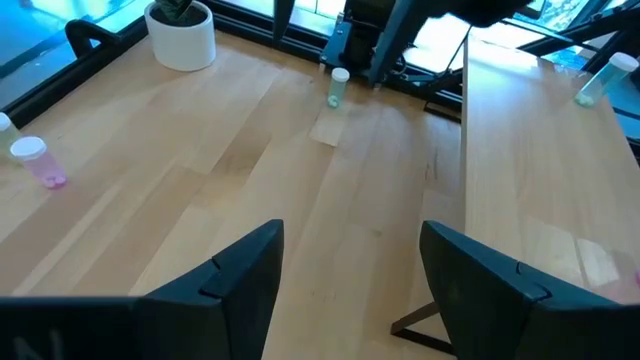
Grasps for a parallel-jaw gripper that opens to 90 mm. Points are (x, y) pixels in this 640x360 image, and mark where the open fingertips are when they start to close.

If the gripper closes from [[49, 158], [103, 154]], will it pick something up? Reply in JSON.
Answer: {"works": false, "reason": "finger_hits_object"}

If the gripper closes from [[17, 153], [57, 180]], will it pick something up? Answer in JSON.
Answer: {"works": true}

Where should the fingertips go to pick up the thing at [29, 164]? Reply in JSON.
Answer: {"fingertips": [[15, 176], [66, 154]]}

